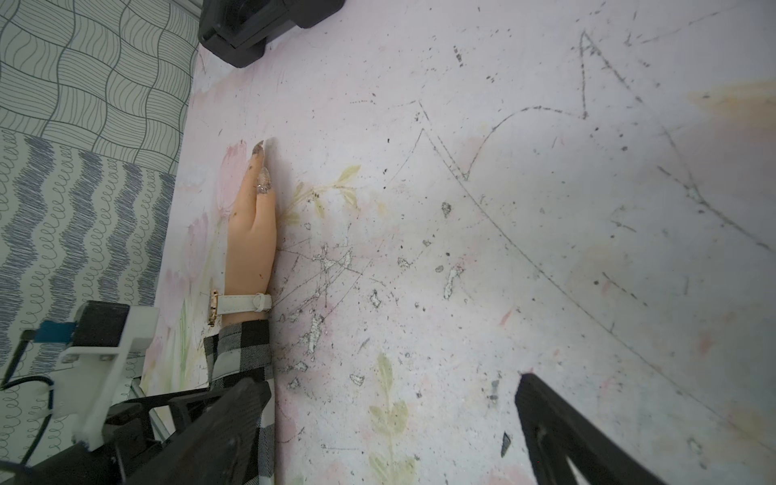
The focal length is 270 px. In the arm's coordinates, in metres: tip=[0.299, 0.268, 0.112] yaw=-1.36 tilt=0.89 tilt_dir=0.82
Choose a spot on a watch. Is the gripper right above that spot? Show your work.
Watch: pixel (235, 303)
Where the gripper would land: (473, 354)
Offset right in the picture: about -0.223 m
Offset up in the picture: about 0.028 m
Picture right, in the arm's axes = (cos(yaw), sin(yaw)) = (cos(-1.36), sin(-1.36)) = (0.209, -0.978)
Picture up, in the arm's axes = (-sin(yaw), cos(yaw)) = (0.978, 0.209)
Move = offset right * picture right + offset up * picture up = -0.223 * (0.209, -0.978) + 0.028 * (0.978, 0.209) = (-0.019, 0.224) m
Goal = tip + move = (0.299, 0.268) + (-0.019, 0.224) = (0.280, 0.492) m
Length of the move = sqrt((-0.019)^2 + 0.224^2) = 0.225 m
Lined up (within 0.02 m)? 0.225 >= 0.02, so no
